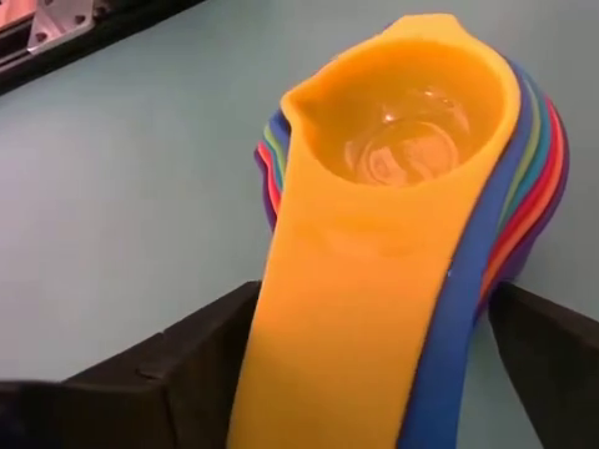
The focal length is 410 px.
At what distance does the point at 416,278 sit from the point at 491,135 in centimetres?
3.9

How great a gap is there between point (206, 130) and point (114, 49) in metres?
0.127

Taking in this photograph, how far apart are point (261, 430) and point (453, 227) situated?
2.13 inches

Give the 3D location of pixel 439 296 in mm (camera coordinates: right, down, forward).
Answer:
(27, 14, 74)

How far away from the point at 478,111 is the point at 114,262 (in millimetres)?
170

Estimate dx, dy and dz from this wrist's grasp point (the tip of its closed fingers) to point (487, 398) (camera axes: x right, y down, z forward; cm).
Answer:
(3.6, 3.4, 1.0)

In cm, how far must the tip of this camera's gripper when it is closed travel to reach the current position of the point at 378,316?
3.2

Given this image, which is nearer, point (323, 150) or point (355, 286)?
point (355, 286)

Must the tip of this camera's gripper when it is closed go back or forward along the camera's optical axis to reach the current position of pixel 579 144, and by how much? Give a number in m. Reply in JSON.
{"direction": "forward", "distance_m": 0.040}

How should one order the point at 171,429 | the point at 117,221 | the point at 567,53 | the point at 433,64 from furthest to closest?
the point at 117,221
the point at 567,53
the point at 433,64
the point at 171,429

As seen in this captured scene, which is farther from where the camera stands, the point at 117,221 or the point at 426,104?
the point at 117,221

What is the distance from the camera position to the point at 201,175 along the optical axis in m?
0.206

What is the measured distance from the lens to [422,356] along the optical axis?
0.073 metres

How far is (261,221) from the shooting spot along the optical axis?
7.08 inches

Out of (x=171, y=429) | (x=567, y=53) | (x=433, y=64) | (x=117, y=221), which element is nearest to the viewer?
(x=171, y=429)

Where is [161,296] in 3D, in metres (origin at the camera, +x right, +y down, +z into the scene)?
(-0.058, 0.030, 0.177)

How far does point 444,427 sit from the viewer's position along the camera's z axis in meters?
0.070

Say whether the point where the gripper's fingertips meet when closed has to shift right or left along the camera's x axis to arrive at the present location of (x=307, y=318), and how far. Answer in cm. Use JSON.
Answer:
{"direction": "left", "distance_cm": 2.0}

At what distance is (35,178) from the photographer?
247 mm

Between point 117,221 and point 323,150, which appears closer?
point 323,150

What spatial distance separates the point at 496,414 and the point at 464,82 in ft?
0.315

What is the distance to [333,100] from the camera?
0.103 meters

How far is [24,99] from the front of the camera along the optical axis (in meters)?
0.295

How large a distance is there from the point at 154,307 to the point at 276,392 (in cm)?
11.1

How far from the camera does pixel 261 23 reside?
0.838 feet

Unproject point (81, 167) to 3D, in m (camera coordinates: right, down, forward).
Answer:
(-0.121, -0.032, 0.238)

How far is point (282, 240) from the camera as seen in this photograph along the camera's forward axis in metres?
0.087
